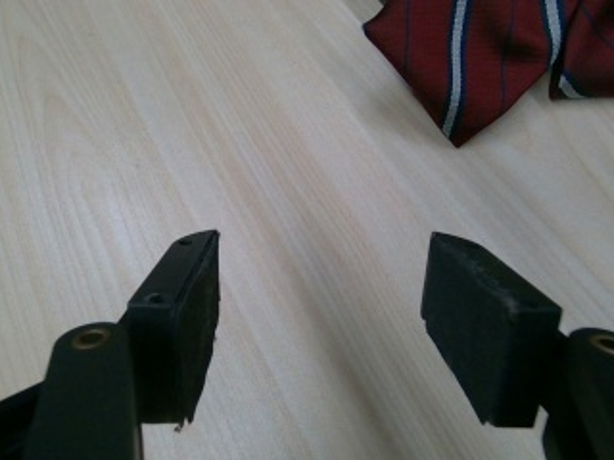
I'm wondering how far pixel (139, 184) is from pixel (16, 94). [inches] Roughly is fine. Write numbers in words.
=> three inches
Measure the straight-line distance from pixel (235, 160) to pixel (532, 246). [inches] Roughly is fine. Write numbers in words.
=> five inches
Work out how far pixel (33, 326) is from the camera's viewpoint. [inches] Roughly is fine. Write numbers in words.
=> seven inches
Work out whether pixel (551, 198) or pixel (16, 94) is the more distant one.
=> pixel (16, 94)
What's the z-distance of pixel (139, 184) from the camera in inches? Roughly is fine. Write numbers in words.
=> seven inches
